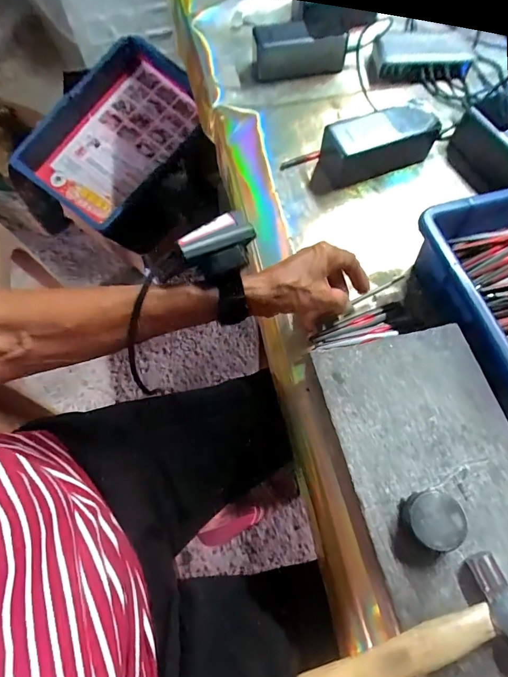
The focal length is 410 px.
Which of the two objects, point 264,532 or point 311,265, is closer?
point 311,265

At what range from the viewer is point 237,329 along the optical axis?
1013 mm

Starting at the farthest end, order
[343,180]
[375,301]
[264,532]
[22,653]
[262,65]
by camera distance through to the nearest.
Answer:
[264,532], [262,65], [343,180], [375,301], [22,653]

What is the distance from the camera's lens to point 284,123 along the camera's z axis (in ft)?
1.748

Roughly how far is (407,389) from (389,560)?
0.128 metres

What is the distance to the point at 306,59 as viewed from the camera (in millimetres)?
558

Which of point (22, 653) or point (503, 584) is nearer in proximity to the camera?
point (22, 653)

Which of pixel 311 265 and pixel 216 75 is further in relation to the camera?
pixel 216 75

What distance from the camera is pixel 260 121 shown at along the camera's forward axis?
20.87 inches

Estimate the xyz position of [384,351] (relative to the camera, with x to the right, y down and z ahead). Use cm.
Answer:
(11.2, 1.1, 34.7)

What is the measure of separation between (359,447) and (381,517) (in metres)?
0.052

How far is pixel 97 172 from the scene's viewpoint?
999 mm

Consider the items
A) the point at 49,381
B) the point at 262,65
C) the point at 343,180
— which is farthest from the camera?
the point at 49,381

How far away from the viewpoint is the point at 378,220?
51.5cm

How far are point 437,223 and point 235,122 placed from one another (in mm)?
304

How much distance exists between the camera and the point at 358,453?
317 millimetres

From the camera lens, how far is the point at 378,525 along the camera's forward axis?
0.965ft

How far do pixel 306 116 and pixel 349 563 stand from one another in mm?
529

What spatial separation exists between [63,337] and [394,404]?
0.261 meters

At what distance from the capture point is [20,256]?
2.320ft

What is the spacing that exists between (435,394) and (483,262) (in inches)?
5.99

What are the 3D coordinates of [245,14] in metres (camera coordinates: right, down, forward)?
(-0.013, -0.515, 0.646)

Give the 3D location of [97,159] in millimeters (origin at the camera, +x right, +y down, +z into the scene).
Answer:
(-383, -437, 996)
